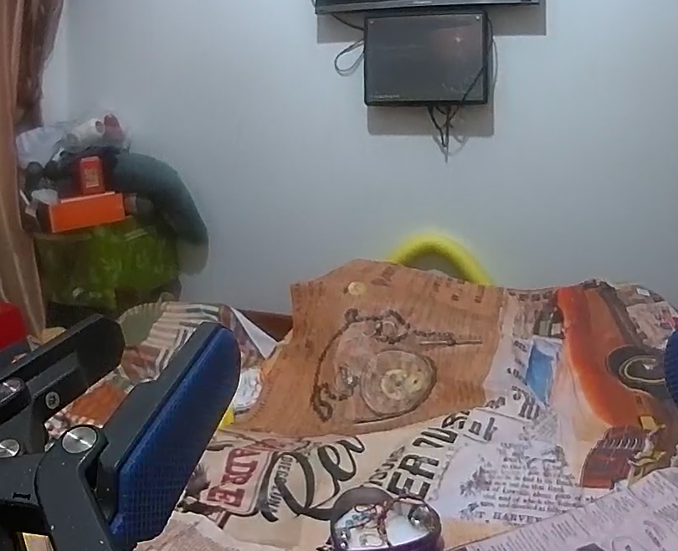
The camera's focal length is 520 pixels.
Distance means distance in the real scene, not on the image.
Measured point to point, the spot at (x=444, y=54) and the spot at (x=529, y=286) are 3 feet apart.
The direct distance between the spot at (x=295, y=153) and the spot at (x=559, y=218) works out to 3 feet.
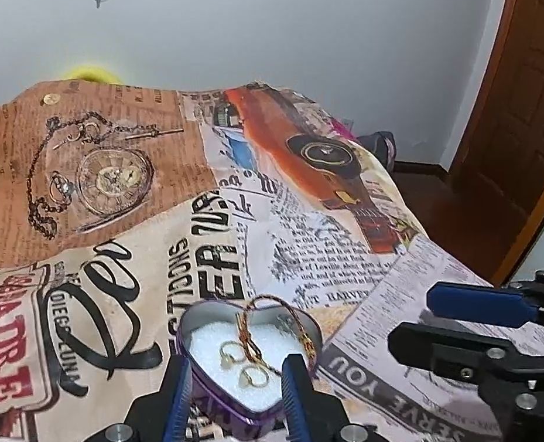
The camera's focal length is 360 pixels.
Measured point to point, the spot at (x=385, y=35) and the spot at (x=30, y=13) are 5 feet apart.
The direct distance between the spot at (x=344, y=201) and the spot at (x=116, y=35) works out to 4 feet.
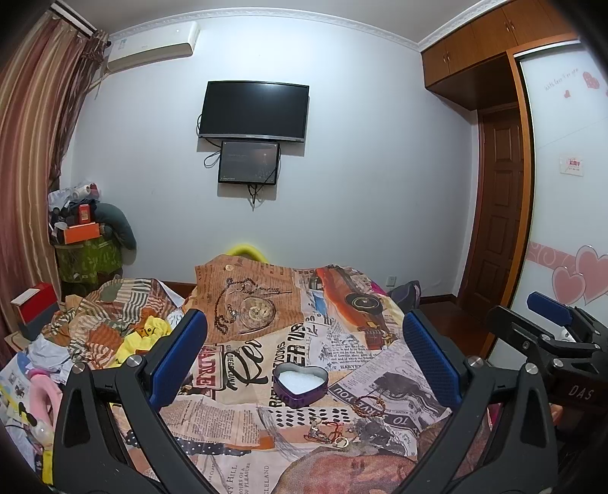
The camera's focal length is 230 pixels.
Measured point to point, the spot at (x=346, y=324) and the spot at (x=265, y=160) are 4 feet apart.
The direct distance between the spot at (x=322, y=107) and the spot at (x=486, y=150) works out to 5 feet.
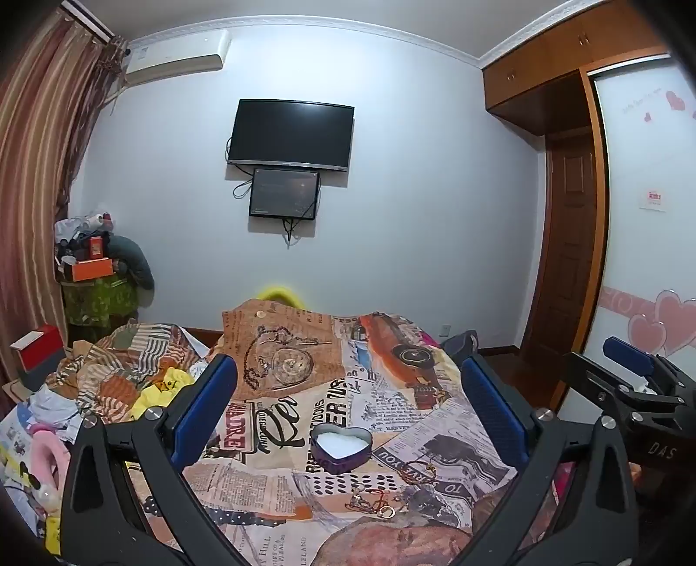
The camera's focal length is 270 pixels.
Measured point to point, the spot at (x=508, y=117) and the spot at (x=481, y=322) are 6 feet apart.
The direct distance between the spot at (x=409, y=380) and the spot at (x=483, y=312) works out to 5 feet.
